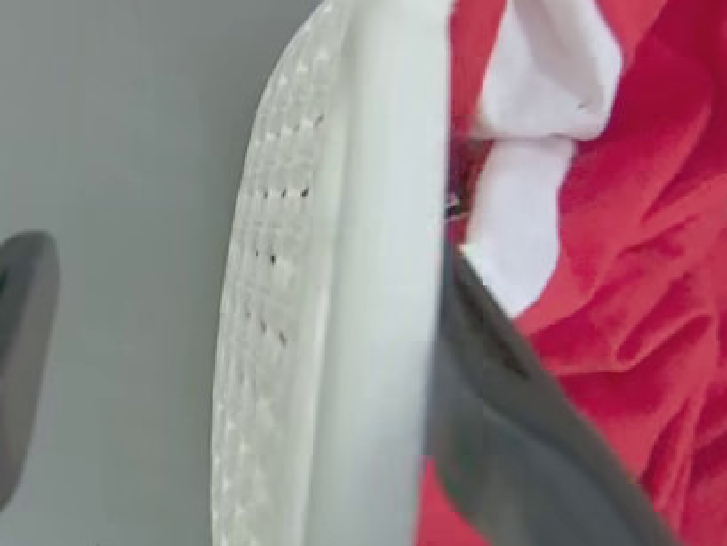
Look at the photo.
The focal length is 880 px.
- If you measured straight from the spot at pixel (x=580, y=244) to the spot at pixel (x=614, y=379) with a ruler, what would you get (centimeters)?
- 3.2 centimeters
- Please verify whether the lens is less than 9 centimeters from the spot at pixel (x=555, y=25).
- No
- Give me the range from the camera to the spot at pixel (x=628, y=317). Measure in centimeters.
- 16.0 centimeters
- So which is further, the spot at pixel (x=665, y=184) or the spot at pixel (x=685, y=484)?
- The spot at pixel (x=685, y=484)
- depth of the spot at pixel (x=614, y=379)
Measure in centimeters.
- 16.8 centimeters
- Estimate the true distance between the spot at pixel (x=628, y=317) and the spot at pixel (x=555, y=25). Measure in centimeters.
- 5.3 centimeters
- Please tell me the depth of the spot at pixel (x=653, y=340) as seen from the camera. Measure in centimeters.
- 16.4 centimeters
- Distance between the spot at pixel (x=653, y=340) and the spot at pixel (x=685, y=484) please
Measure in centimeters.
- 5.7 centimeters
